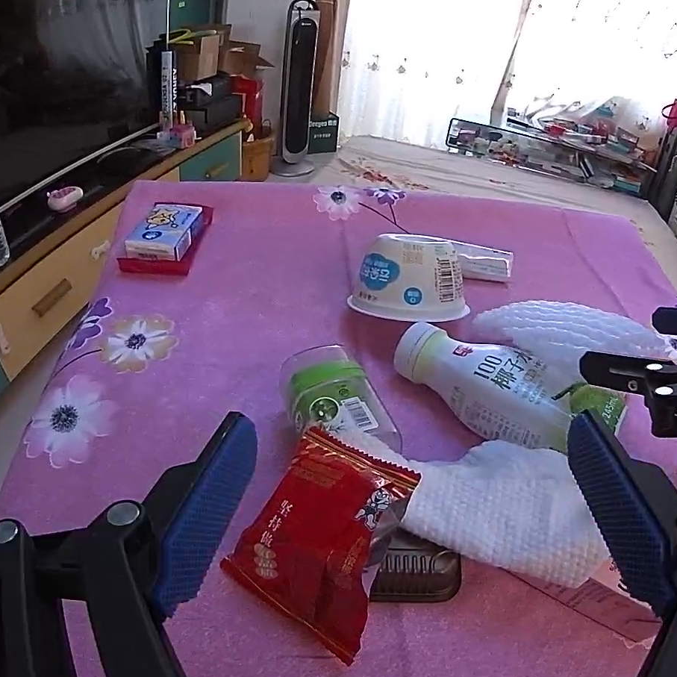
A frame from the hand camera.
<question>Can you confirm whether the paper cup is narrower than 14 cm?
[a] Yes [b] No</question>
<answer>a</answer>
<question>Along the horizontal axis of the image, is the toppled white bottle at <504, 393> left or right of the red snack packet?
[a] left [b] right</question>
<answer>b</answer>
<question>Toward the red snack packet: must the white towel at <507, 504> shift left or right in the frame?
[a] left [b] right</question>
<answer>a</answer>
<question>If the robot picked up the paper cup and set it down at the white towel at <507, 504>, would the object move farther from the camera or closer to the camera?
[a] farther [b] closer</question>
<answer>b</answer>
